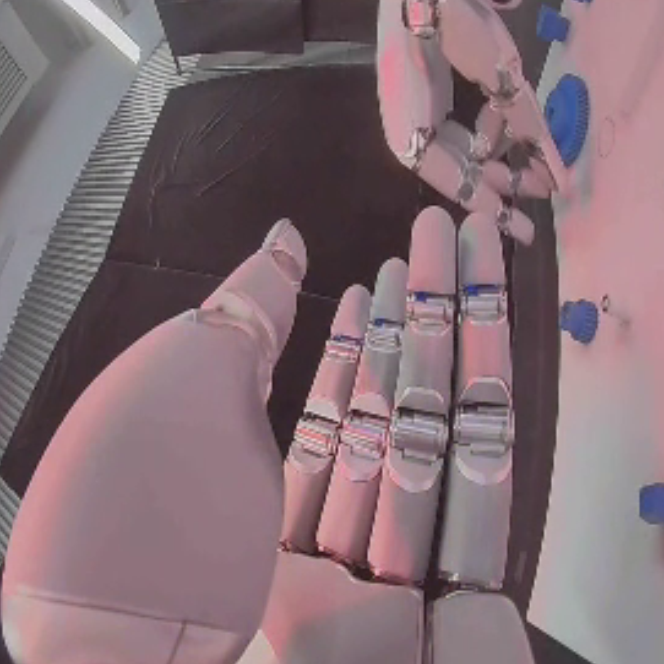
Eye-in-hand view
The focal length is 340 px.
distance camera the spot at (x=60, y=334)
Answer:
about 39.2 inches
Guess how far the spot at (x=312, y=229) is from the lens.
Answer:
about 34.9 inches
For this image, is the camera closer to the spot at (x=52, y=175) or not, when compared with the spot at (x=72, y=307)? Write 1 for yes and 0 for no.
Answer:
0
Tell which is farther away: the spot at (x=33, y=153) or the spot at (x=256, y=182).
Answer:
the spot at (x=33, y=153)
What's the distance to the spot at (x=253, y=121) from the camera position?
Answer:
about 43.1 inches
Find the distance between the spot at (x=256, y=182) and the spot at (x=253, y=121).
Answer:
about 10.0 inches
